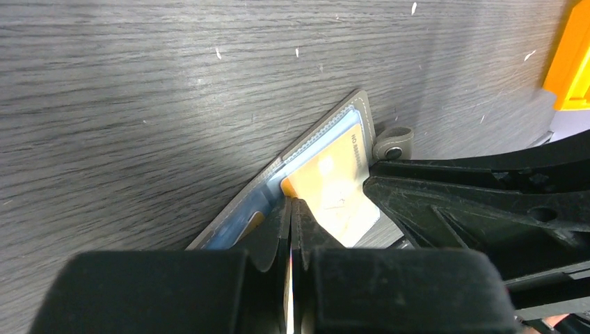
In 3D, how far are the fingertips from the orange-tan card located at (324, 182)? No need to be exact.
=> About 0.02 meters.
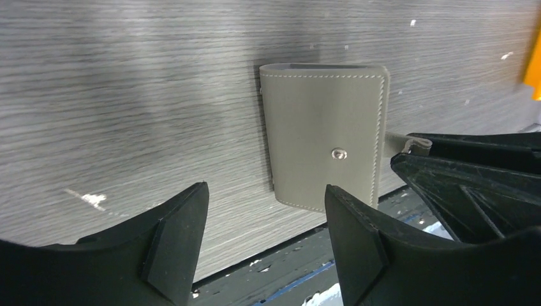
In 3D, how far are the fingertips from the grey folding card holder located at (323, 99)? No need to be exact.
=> About 0.06 meters.
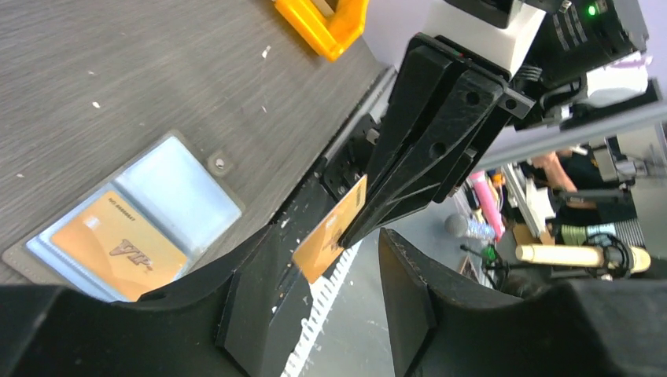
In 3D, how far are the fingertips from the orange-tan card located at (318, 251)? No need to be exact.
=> About 0.04 meters.
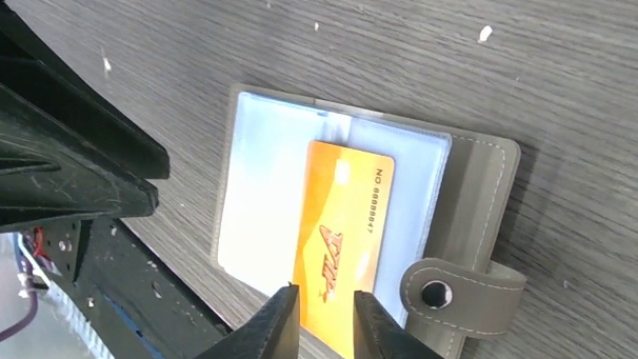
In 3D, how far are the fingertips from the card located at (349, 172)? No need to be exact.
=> About 0.06 meters.
